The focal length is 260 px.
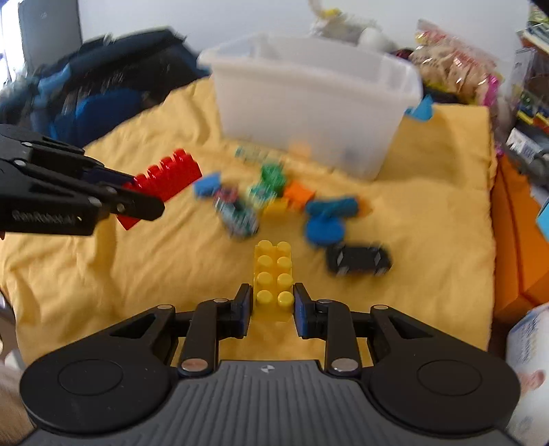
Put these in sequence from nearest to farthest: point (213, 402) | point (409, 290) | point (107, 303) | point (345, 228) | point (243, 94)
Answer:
point (213, 402), point (107, 303), point (409, 290), point (345, 228), point (243, 94)

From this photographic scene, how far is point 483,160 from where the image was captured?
1.013 ft

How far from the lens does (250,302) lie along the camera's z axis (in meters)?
0.119

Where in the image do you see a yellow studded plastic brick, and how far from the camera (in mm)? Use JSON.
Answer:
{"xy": [273, 278], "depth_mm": 134}

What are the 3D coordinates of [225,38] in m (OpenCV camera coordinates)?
(-0.186, -0.771, 0.798)

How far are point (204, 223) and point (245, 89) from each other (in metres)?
0.170

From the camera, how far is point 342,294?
208 mm

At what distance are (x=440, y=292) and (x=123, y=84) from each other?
1163 mm

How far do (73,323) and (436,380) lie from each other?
25.3cm

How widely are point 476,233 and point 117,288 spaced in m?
0.404

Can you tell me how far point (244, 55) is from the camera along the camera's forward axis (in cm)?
33.1

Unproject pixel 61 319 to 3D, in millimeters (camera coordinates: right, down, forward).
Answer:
(-194, 81, 165)

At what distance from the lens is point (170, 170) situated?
0.169 meters

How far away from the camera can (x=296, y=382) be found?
51 mm

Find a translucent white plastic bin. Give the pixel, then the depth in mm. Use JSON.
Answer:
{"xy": [309, 96], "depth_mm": 251}

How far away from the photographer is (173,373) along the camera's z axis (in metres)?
0.053

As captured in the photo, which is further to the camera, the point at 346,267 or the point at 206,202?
the point at 206,202

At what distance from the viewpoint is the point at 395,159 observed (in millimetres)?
347

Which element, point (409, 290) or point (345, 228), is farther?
point (345, 228)
